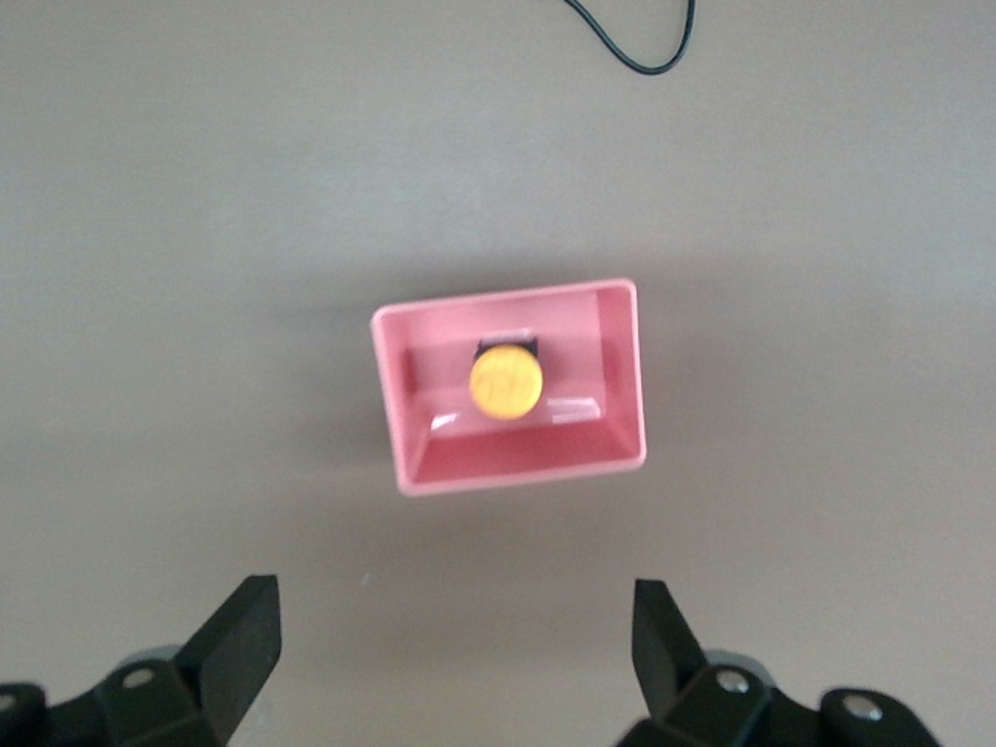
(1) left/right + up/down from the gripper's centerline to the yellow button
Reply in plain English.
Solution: Needs 1.5 cm right and 4.2 cm up to point at the yellow button.
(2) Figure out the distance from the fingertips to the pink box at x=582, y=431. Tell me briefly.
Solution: roughly 24.6 cm
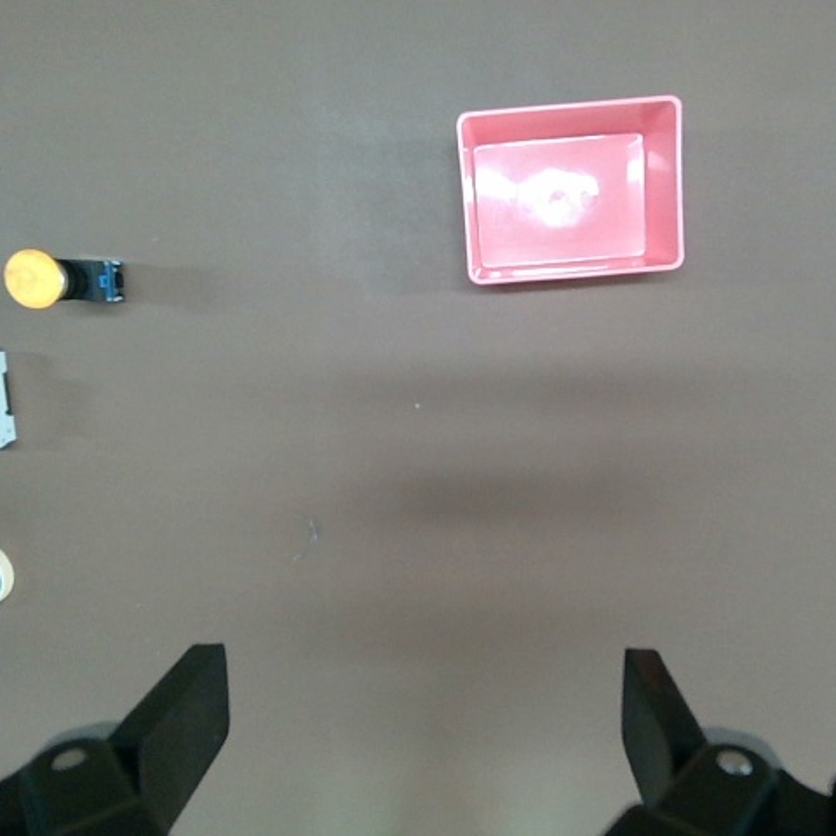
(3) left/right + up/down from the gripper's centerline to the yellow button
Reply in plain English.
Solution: Needs 27.8 cm left and 11.8 cm up to point at the yellow button.
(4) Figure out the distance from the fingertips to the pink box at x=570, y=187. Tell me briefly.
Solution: roughly 41.6 cm
